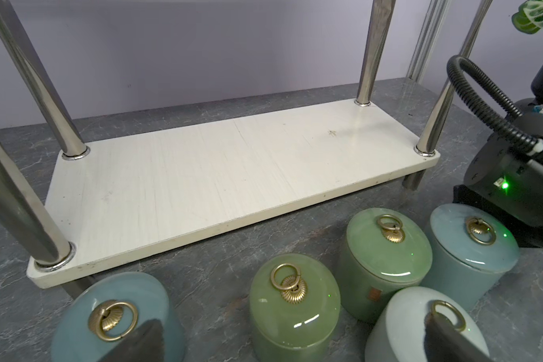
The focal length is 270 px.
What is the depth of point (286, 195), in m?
0.32
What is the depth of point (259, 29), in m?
0.60
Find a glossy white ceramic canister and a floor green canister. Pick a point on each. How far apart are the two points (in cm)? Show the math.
Glossy white ceramic canister: pixel (396, 360), depth ≈ 19.8 cm
Floor green canister: pixel (293, 289), depth ≈ 20.6 cm
Gap in the image plane ≈ 8.9 cm
Depth gap = 20.6 - 19.8 = 0.8 cm
Straight-line distance = √(gap in the image plane² + depth gap²) = √(8.9² + 0.8²) = 8.9 cm
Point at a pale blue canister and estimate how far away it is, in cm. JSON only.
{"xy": [475, 250], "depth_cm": 25.5}
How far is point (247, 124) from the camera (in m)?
0.43
